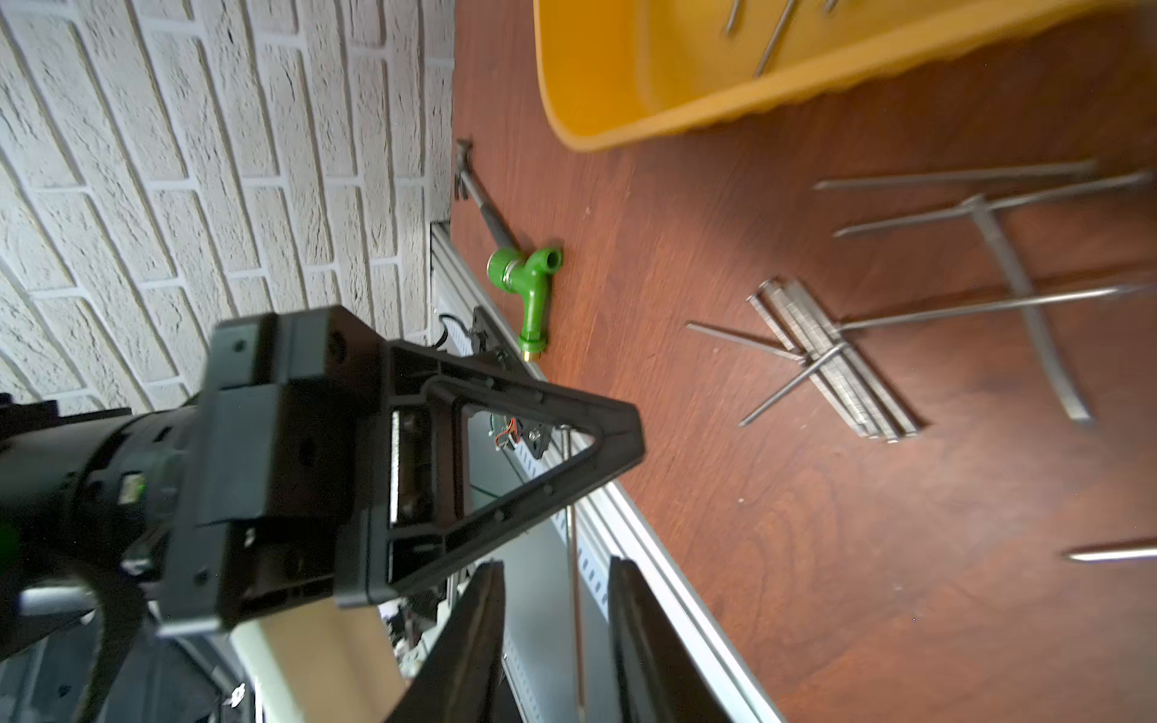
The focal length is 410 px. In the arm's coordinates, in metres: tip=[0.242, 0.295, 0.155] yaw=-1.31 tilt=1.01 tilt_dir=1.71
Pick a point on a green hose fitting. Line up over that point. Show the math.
Green hose fitting: pixel (520, 275)
Going straight down, the gripper lands at: (856, 417)
Error right in the picture ≈ -0.260 m
Error up in the picture ≈ 0.017 m
Picture right, in the arm's axes = (cos(yaw), sin(yaw)) = (cos(-1.31), sin(-1.31)) = (0.258, -0.966)
Picture up, in the arm's axes = (-sin(yaw), cos(yaw)) = (0.966, 0.258)
Move = error right * picture right + error up * picture up = -0.260 * (0.258, -0.966) + 0.017 * (0.966, 0.258) = (-0.051, 0.256) m
Goal = tip + move = (0.242, 0.295) + (-0.051, 0.256) = (0.191, 0.551) m
Length of the move = sqrt((-0.051)^2 + 0.256^2) = 0.261 m
Lined up before the move (within 0.02 m)? 0.261 >= 0.02, so no
